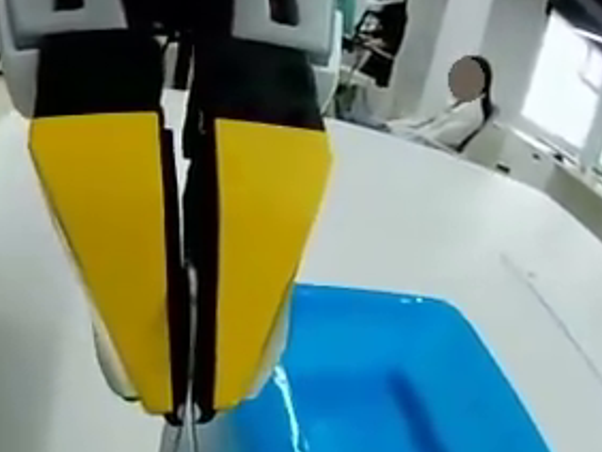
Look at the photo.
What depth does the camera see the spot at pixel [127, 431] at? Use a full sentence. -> From the lens, the spot at pixel [127, 431] is about 15.9 centimeters away.
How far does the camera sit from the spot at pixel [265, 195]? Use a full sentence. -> The spot at pixel [265, 195] has a depth from the camera of 7.2 centimeters.
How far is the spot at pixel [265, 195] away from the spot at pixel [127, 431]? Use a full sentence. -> The spot at pixel [265, 195] and the spot at pixel [127, 431] are 13.9 centimeters apart.
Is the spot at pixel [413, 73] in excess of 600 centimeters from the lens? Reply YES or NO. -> NO.
